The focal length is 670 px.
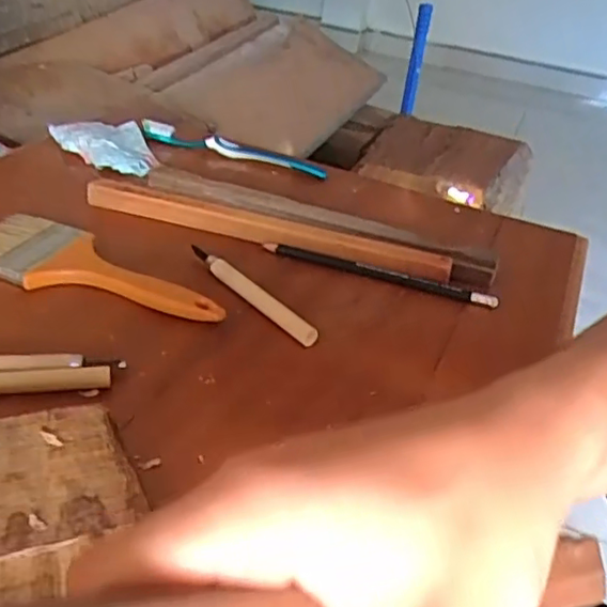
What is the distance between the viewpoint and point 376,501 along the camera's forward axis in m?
0.163

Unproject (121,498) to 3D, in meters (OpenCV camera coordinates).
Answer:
(-0.072, 0.077, 0.263)

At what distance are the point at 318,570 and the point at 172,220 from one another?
40.8 centimetres

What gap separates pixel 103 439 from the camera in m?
0.286

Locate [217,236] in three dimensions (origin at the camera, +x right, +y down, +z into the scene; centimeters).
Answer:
(-6.8, -5.2, 52.4)

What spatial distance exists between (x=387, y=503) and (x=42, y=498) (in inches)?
6.23

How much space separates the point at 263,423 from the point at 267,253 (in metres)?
0.179

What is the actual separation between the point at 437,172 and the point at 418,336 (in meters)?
0.926

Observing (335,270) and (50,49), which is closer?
(335,270)

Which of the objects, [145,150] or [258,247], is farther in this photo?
[145,150]

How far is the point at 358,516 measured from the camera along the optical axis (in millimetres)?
162

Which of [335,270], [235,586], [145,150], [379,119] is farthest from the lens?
[379,119]

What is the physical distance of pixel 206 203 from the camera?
0.528 m

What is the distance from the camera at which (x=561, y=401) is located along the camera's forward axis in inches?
8.07

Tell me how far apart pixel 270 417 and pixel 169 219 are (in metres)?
0.226

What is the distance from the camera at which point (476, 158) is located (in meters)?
1.372

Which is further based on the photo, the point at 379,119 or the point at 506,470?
the point at 379,119

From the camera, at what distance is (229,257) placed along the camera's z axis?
517 mm

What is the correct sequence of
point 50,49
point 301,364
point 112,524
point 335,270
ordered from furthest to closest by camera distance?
point 50,49
point 335,270
point 301,364
point 112,524

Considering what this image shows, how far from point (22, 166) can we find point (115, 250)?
5.60 inches

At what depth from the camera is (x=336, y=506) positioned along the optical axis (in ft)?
0.533

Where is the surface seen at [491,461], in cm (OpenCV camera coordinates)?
(4.9, 4.1, 17.4)

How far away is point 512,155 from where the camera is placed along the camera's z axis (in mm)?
1397
